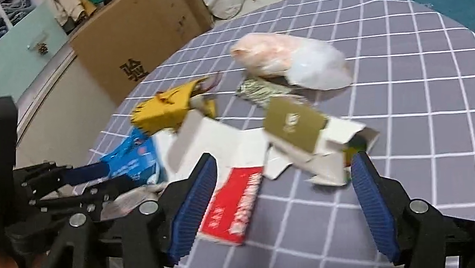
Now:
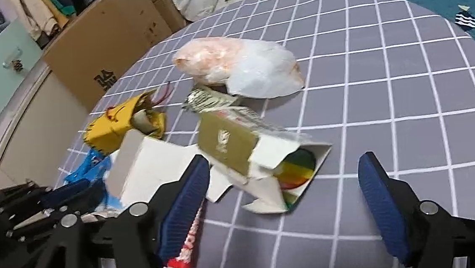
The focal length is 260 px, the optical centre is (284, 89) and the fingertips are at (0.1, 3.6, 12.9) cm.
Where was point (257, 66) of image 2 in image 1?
[313, 61]
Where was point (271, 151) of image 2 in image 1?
[340, 131]
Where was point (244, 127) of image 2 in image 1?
[315, 111]
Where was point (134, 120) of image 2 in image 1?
[192, 103]
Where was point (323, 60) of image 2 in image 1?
[368, 60]
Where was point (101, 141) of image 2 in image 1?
[150, 123]
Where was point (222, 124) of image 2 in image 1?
[291, 107]
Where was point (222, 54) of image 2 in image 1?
[279, 48]
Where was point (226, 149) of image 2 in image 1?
[294, 130]
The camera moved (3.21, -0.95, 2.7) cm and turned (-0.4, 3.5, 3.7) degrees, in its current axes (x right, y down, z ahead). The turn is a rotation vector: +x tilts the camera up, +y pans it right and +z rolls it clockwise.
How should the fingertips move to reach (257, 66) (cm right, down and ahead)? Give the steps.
In image 1: (313, 61)
Lens distortion: small
With the camera's turn undone = (313, 61) rotated by (0.4, -3.5, -3.7) degrees = (295, 58)
Shift in x = 295 - 257 = 38 px
Pixels from centre = 295 - 284 = 11 px
Depth = (focal length * move right - pixels from centre * move ahead) / shift = (260 * 3.21 - 11 * 2.7) / 38 = (834.6 - 29.7) / 38 = 804.9 / 38 = 21.2 cm
Right of the camera = (x - centre x) * depth / focal length = (257 - 284) * 21.2 / 260 = -2.2 cm
Down from the camera = (y - centre y) * depth / focal length = (66 - 89) * 21.2 / 260 = -1.9 cm
From the fingertips = (right, down, depth) - fingertips = (-2.2, -1.9, 21.2) - (0.1, 3.6, 12.9) = (-2.3, -5.5, 8.3) cm
Is that point where the fingertips would close? no
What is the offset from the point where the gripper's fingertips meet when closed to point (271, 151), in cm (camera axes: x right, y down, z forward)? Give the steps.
In image 1: (340, 131)
Lens distortion: small
With the camera's turn undone = (340, 131) rotated by (0.4, -3.5, -3.7) degrees = (326, 126)
Shift in x = 326 - 271 = 55 px
Pixels from centre = 326 - 284 = 42 px
Depth = (focal length * move right - pixels from centre * move ahead) / shift = (260 * 3.21 - 42 * 2.7) / 55 = (834.6 - 113.4) / 55 = 721.2 / 55 = 13.1 cm
Right of the camera = (x - centre x) * depth / focal length = (271 - 284) * 13.1 / 260 = -0.7 cm
Down from the camera = (y - centre y) * depth / focal length = (151 - 89) * 13.1 / 260 = 3.1 cm
From the fingertips = (right, down, depth) - fingertips = (-0.7, 3.1, 13.1) - (0.1, 3.6, 12.9) = (-0.8, -0.5, 0.2) cm
Is that point where the fingertips would close? yes
